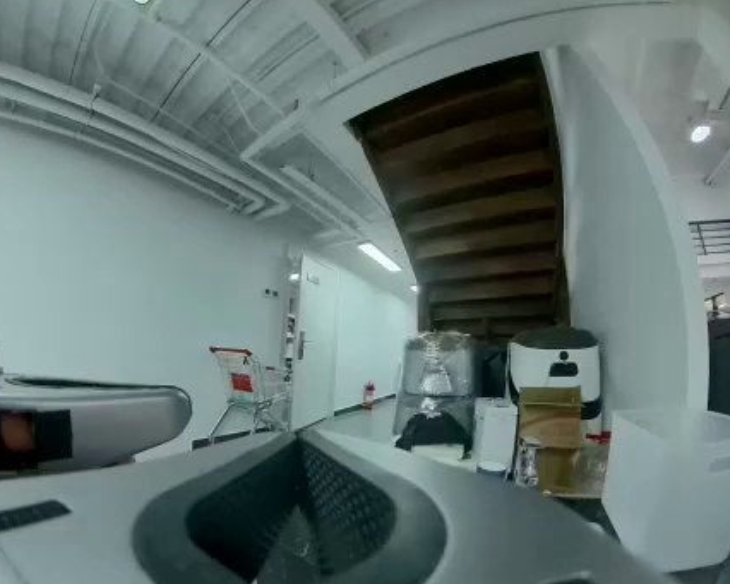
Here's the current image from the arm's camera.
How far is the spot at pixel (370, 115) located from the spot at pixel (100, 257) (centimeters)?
212 centimetres
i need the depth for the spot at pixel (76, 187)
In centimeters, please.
99 centimetres
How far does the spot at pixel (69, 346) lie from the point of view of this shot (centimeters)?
91 centimetres
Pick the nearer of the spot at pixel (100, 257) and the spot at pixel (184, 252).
the spot at pixel (100, 257)
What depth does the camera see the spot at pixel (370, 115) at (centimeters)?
165 centimetres
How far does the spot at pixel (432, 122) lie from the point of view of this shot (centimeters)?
158 centimetres
